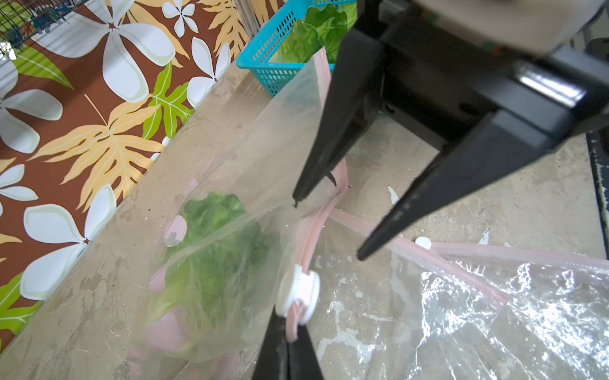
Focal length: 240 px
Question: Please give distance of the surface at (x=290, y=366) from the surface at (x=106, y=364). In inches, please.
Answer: 15.8 inches

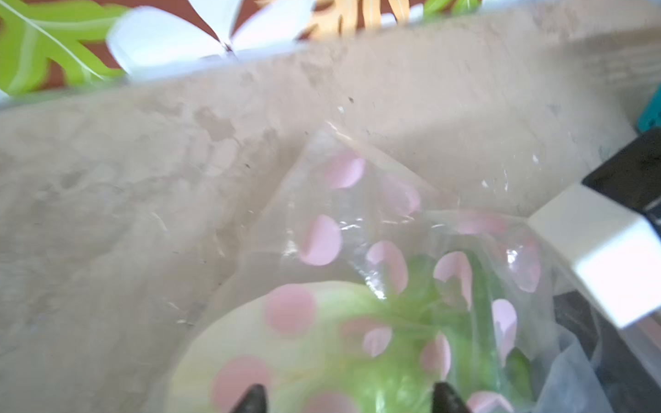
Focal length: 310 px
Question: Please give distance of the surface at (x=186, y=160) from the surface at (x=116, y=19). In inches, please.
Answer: 6.3 inches

